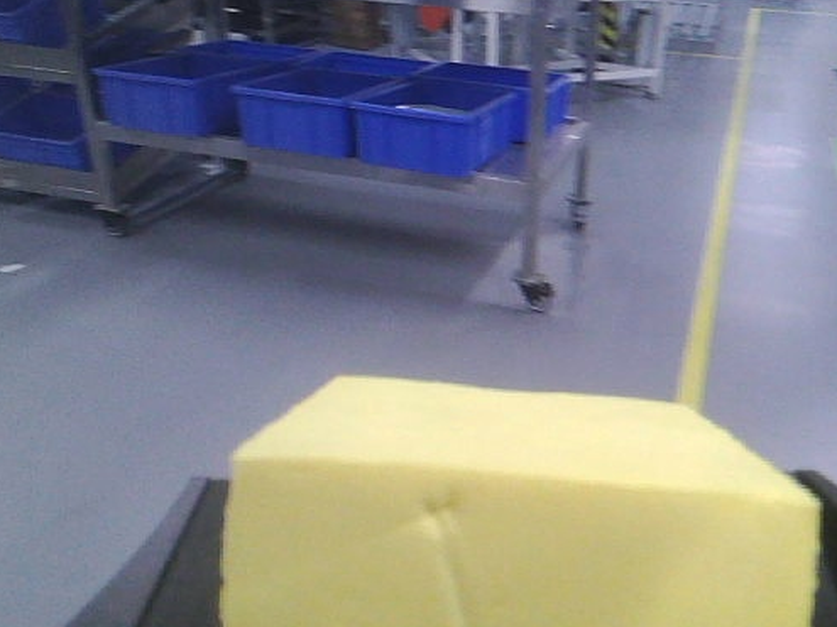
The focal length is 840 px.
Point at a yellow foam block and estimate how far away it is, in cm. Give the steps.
Position in the image: (457, 560)
Opposite edges: (224, 556), (815, 556)
Apparent size = 815 - 224 = 591 px
Physical size ~ 5.7 cm
Depth = focal length * physical size / apparent size = 840 * 5.7 / 591 = 8.1 cm
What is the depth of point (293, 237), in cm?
274.9
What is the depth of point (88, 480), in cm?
166.5
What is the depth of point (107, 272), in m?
2.485
